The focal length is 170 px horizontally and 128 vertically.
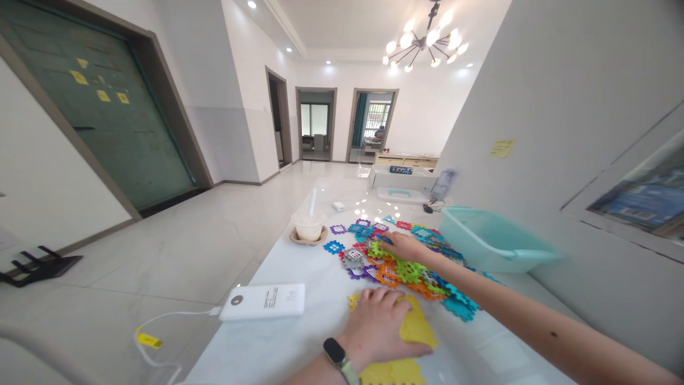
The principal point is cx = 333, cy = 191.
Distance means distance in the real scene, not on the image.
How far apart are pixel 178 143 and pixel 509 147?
3.164m

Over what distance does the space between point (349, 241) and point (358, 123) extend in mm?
7092

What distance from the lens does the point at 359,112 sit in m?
6.530

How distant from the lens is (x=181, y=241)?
5.603ft

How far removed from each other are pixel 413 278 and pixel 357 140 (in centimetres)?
805.3

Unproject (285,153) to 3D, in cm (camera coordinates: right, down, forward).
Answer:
(-124.8, -130.5, 431.6)

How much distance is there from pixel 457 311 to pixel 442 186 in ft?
2.182

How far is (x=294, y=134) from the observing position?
4047 mm

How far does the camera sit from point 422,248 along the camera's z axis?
15.25 inches

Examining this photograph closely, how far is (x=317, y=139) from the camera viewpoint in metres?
6.792

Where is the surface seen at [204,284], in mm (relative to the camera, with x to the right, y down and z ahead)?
(-1197, 1142, 1537)

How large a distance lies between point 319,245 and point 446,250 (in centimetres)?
37.7

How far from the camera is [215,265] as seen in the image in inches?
66.12

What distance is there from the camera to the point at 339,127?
3.910 meters

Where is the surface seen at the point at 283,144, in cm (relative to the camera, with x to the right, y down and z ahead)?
(-124.2, -155.1, 414.9)

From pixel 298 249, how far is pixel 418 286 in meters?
0.329

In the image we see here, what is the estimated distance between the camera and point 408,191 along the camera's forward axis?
37.18 inches

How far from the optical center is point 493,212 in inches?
21.10
